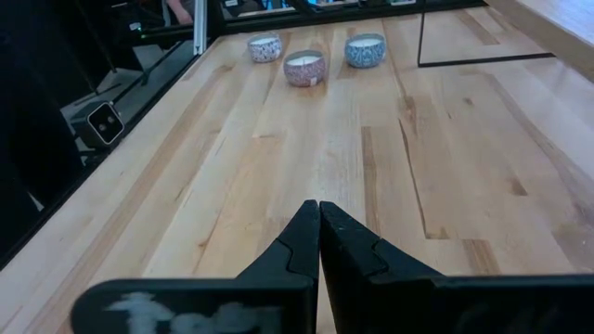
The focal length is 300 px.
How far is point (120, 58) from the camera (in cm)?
316.8
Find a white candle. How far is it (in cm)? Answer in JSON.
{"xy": [306, 59], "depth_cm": 44.9}
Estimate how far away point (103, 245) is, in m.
0.274
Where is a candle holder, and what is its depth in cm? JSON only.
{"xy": [264, 44], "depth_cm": 52.9}
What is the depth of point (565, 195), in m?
0.241
